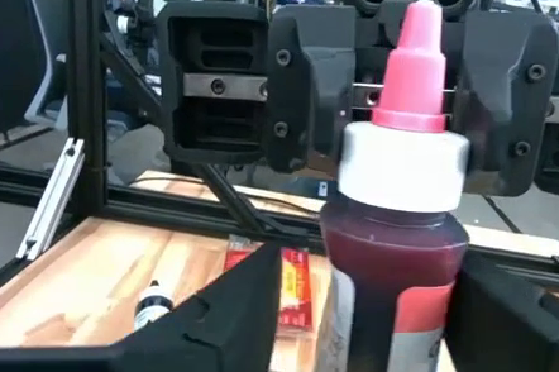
**Trimming one side off the image so that the pink nozzle is cut out, which side goes, the left or right?
(A) left
(B) right**
B

**Would tapping the pink nozzle from the left move it closer to the middle of the image?
(A) yes
(B) no**
B

